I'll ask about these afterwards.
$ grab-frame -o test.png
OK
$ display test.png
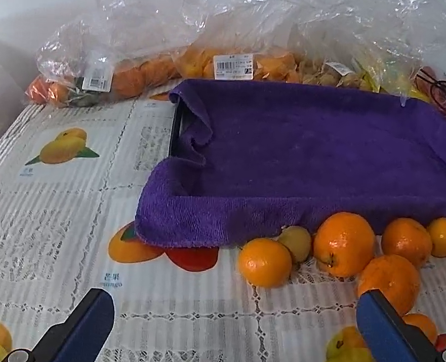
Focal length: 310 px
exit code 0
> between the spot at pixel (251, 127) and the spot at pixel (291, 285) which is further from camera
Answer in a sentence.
In terms of distance to the camera, between the spot at pixel (251, 127) and the spot at pixel (291, 285) the larger belongs to the spot at pixel (251, 127).
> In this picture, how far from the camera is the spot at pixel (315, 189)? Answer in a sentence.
Relative to the camera, the spot at pixel (315, 189) sits at a depth of 26.5 cm.
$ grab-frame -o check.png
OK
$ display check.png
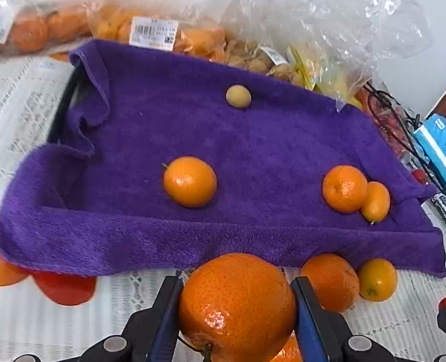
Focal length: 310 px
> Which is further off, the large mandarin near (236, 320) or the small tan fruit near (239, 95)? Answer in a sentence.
Between the large mandarin near (236, 320) and the small tan fruit near (239, 95), the greater distance from the camera belongs to the small tan fruit.
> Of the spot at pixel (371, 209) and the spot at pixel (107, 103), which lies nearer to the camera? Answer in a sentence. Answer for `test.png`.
Comparing the spot at pixel (371, 209) with the spot at pixel (107, 103), the nearer to the camera is the spot at pixel (371, 209).
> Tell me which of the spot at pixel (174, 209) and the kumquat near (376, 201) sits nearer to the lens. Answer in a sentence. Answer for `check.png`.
Weighing the spot at pixel (174, 209) against the kumquat near (376, 201) for camera distance, the nearer is the spot at pixel (174, 209).
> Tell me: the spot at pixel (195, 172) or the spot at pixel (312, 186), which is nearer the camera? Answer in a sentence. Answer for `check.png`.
Weighing the spot at pixel (195, 172) against the spot at pixel (312, 186) for camera distance, the nearer is the spot at pixel (195, 172).
